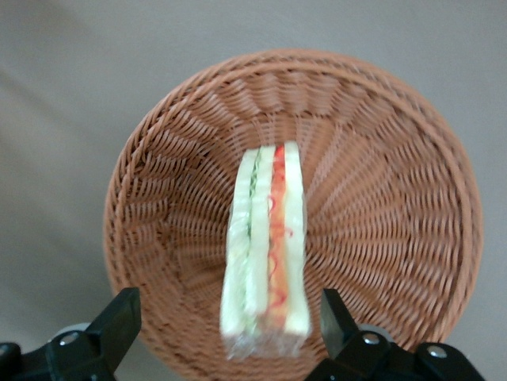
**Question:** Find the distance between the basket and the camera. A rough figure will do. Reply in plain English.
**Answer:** Roughly 265 millimeters from the viewpoint.

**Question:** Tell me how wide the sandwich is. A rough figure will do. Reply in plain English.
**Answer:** Approximately 50 millimeters.

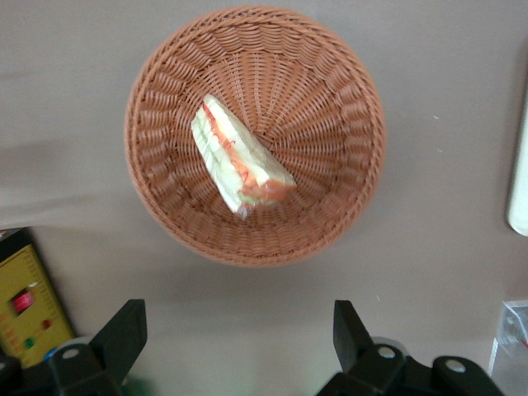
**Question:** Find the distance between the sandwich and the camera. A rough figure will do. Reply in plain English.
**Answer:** Roughly 313 millimeters from the viewpoint.

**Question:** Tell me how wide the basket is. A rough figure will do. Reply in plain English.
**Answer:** Approximately 287 millimeters.

